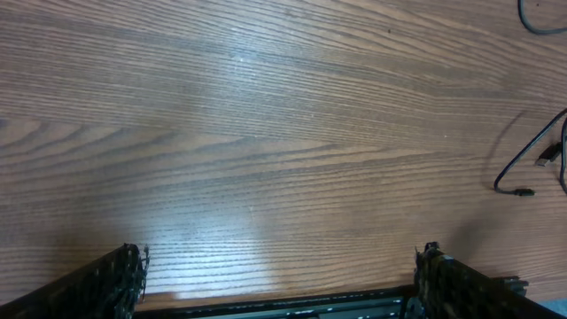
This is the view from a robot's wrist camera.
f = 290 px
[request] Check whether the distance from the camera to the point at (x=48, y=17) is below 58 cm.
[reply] Yes.
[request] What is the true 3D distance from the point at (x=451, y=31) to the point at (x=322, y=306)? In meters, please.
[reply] That's roughly 0.386 m.
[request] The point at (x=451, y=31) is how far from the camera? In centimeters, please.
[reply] Its depth is about 35.5 cm.
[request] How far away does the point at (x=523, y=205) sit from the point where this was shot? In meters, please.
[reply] I'd say 0.461 m.
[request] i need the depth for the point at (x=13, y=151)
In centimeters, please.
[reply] Depth: 25.6 cm.
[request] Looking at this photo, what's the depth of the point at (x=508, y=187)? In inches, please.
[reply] Somewhere near 17.4 in.
